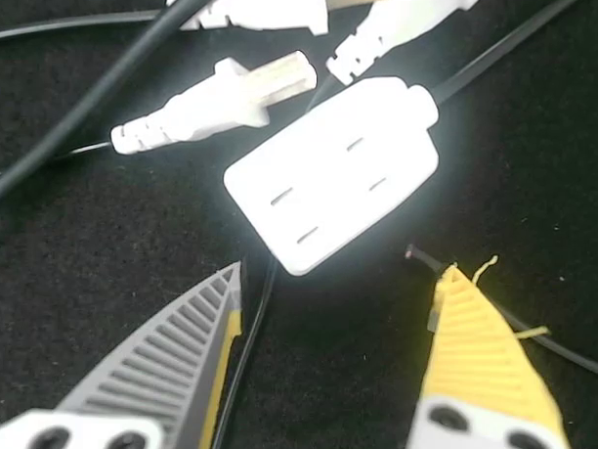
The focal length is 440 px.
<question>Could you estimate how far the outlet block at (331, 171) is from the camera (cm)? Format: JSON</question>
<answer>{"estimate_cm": 10.5}</answer>
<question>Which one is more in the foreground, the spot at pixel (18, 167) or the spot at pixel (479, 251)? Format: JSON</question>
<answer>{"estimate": "spot at pixel (18, 167)"}</answer>
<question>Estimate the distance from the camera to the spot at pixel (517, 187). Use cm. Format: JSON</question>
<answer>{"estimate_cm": 13.5}</answer>
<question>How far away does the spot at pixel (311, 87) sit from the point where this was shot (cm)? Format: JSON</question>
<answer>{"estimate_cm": 11.0}</answer>
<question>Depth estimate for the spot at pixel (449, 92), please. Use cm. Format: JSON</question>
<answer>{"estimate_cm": 12.5}</answer>
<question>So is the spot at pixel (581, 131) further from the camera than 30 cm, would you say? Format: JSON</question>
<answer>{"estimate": false}</answer>
